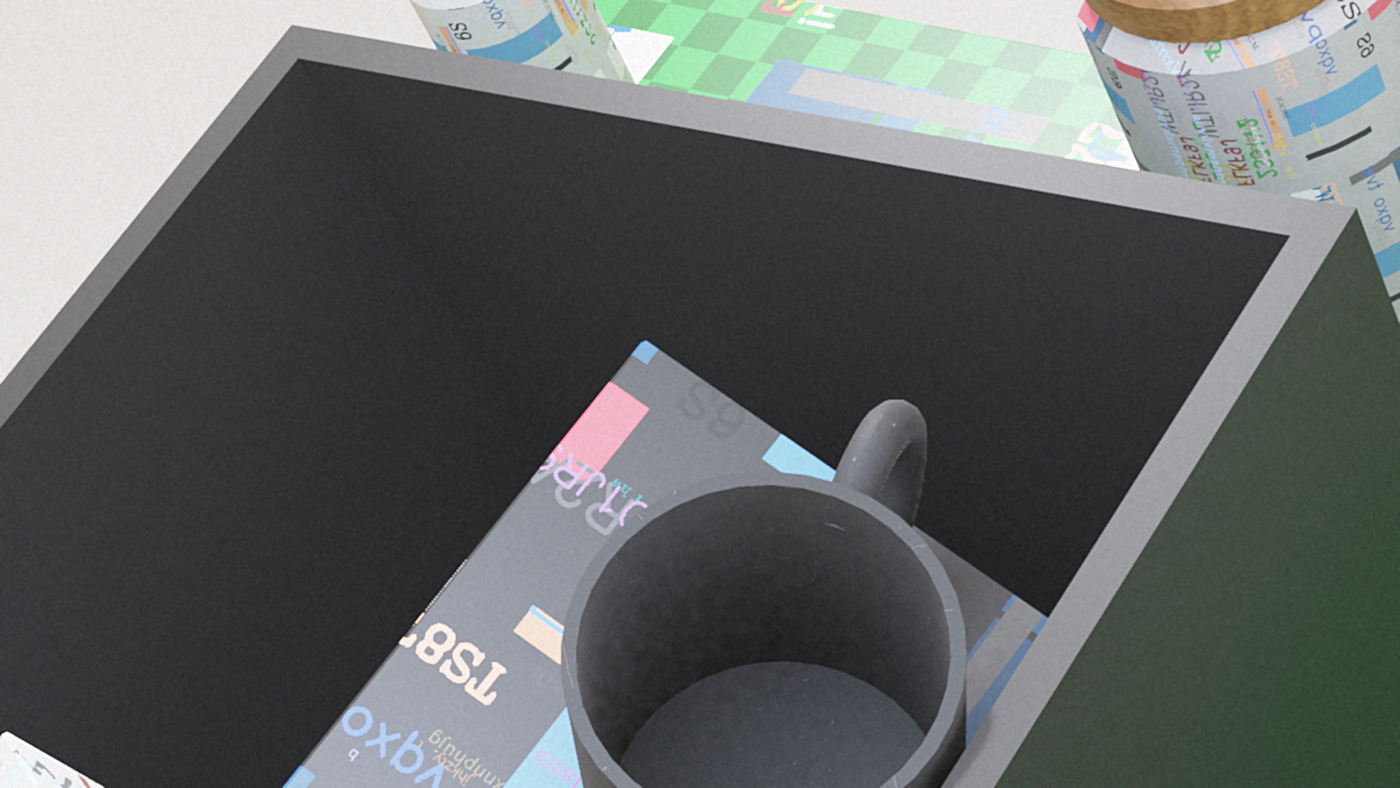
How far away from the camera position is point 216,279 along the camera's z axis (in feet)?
3.267

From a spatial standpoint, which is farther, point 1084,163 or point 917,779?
point 1084,163

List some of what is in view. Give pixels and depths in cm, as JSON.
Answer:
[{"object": "mug", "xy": [773, 632], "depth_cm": 85.9}]

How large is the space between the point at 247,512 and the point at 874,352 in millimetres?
167

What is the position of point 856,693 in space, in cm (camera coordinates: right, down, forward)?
(3.3, 6.3, 86.8)

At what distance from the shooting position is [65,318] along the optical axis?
0.968m

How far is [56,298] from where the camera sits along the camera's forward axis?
2.517 m

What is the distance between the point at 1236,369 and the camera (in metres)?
0.815

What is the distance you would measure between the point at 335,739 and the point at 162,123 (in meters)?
1.763

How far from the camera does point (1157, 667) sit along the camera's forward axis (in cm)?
80.5

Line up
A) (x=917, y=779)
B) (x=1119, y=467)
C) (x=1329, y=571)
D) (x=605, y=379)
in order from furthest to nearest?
(x=605, y=379)
(x=1119, y=467)
(x=1329, y=571)
(x=917, y=779)

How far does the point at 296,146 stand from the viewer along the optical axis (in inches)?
39.74

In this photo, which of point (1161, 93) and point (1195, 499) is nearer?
point (1195, 499)

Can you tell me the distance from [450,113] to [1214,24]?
18.2cm

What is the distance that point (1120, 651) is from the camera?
0.793 meters

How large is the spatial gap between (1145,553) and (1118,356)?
0.119 m

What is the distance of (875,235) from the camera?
922 mm

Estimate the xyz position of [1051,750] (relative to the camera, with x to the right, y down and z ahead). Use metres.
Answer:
(0.066, 0.067, 0.779)
